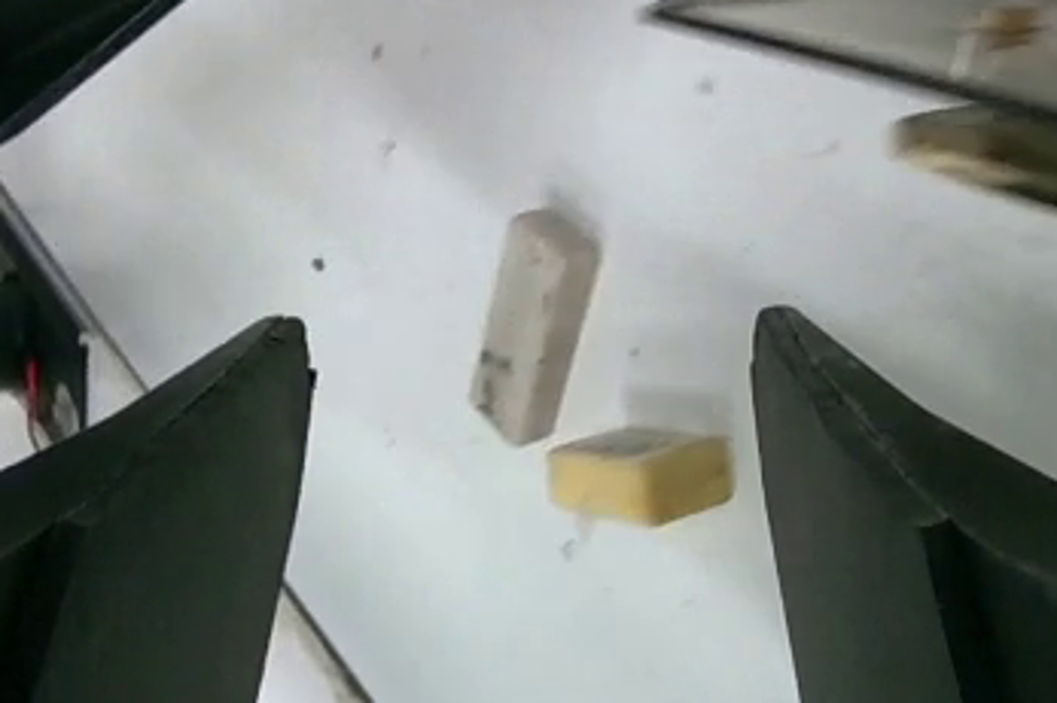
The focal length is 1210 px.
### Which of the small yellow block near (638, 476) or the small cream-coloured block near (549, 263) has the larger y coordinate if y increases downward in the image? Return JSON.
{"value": "the small yellow block"}

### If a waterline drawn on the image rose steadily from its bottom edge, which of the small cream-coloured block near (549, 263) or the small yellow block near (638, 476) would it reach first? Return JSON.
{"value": "the small yellow block"}

